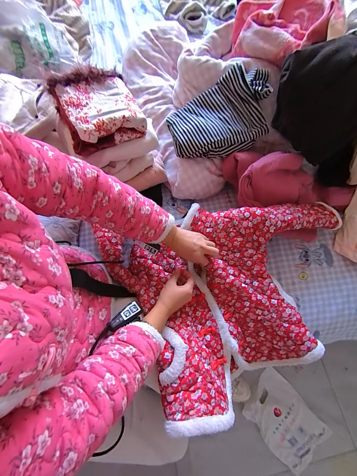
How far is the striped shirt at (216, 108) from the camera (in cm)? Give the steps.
Edge pixels: (177, 156), (270, 84)
Physical size ≈ 35.2 cm
Apparent size = sqrt((270 - 177)^2 + (156 - 84)^2) = 118 px
Focal length ≈ 190 px
Distance = focal length * physical size / apparent size = 190 * 35.2 / 118 = 56.7 cm
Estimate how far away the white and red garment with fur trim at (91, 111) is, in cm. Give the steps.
Edge pixels: (84, 67), (111, 147)
Physical size ≈ 21.7 cm
Apparent size = sqrt((111 - 84)^2 + (147 - 67)^2) = 84 px
Distance = focal length * physical size / apparent size = 190 * 21.7 / 84 = 49.1 cm
